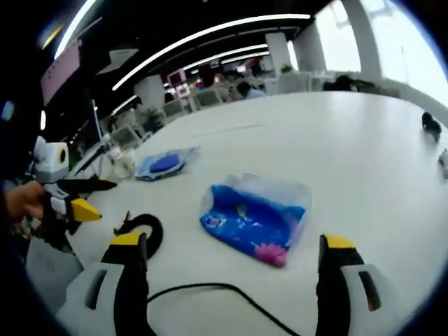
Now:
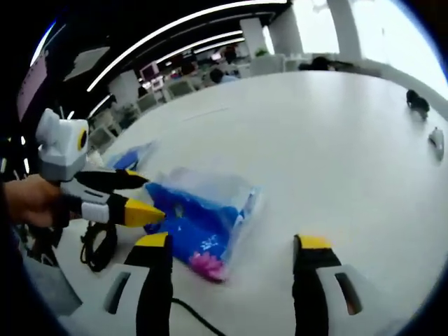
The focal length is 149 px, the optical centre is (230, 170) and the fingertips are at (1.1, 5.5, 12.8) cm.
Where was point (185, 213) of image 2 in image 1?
[249, 212]
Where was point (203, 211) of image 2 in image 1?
[269, 210]
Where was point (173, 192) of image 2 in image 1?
[243, 194]
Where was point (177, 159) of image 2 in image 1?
[221, 166]
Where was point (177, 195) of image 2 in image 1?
[246, 197]
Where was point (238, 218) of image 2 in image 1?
[303, 216]
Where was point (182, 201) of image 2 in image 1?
[249, 202]
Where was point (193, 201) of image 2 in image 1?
[261, 201]
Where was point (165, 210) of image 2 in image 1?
[227, 209]
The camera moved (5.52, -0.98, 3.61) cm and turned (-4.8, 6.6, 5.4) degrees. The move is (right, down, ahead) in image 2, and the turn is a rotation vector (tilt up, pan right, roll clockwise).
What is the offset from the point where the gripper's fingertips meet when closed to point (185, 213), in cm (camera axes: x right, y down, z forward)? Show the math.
Same point in image 1: (249, 212)
Lens distortion: small
With the camera's turn undone = (249, 212) rotated by (4.8, -6.6, -5.4) degrees = (235, 197)
Disparity in x = 235 - 185 = 50 px
Pixels from centre = 235 - 230 = 5 px
Depth = (focal length · move right - pixels from centre · move ahead) / disparity = (149 · 5.52 - 5 · 3.61) / 50 = (822.48 - 18.05) / 50 = 804.43 / 50 = 16.1 cm
Right of the camera ≈ -5.1 cm
Down from the camera ≈ 5.0 cm
From the fingertips = (right, down, depth) - fingertips = (-5.1, 5.0, 16.1) - (1.1, 5.5, 12.8) = (-6.2, -0.5, 3.3) cm
Would closing now pinch that exact spot? no
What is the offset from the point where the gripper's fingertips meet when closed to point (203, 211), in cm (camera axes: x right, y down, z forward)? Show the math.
Same point in image 1: (269, 210)
Lens distortion: too large to triangulate
Depth by eye ≈ 13.7 cm
Right of the camera ≈ -2.6 cm
Down from the camera ≈ 3.9 cm
From the fingertips = (right, down, depth) - fingertips = (-2.6, 3.9, 13.7) - (1.1, 5.5, 12.8) = (-3.7, -1.6, 0.9) cm
Would closing now pinch that exact spot? maybe
